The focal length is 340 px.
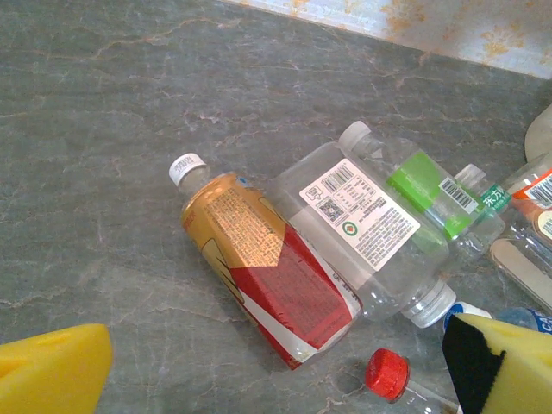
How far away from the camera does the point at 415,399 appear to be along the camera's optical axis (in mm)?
255

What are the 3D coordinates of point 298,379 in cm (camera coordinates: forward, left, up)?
(25.2, -2.0, -12.9)

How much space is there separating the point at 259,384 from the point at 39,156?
0.278 metres

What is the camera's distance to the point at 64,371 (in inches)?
3.02

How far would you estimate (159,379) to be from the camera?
0.785 ft

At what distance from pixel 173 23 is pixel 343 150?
296 mm

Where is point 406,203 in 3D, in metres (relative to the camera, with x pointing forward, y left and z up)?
(0.279, -0.111, 0.003)

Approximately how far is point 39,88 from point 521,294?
1.701ft

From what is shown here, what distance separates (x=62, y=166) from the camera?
1.014ft

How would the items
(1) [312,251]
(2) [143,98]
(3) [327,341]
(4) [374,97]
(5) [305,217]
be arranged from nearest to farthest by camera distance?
(3) [327,341] → (1) [312,251] → (5) [305,217] → (2) [143,98] → (4) [374,97]

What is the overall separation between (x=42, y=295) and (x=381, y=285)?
0.253m

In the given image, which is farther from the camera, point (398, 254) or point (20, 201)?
point (20, 201)

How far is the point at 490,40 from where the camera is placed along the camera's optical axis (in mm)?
463

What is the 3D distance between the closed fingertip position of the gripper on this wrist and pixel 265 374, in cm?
18.1

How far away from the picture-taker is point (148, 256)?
0.921 ft

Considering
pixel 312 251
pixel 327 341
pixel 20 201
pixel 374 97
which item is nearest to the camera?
pixel 327 341

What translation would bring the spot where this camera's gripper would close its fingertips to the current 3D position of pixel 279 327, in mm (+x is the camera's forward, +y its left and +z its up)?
(119, -3, -40)

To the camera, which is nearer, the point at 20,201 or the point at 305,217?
the point at 305,217

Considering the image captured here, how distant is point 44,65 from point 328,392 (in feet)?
1.396

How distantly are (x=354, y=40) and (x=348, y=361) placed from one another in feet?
1.356

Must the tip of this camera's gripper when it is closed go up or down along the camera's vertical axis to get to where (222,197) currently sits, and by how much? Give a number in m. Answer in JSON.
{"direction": "up", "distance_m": 0.042}

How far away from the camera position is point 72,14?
0.411 metres

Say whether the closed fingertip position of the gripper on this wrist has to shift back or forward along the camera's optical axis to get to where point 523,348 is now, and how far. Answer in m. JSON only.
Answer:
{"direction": "back", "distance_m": 0.025}

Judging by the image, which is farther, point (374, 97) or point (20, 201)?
point (374, 97)

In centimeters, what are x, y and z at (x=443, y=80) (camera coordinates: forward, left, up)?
(45.5, -23.3, 17.2)

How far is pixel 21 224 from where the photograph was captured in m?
0.278

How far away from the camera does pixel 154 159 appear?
0.327 m
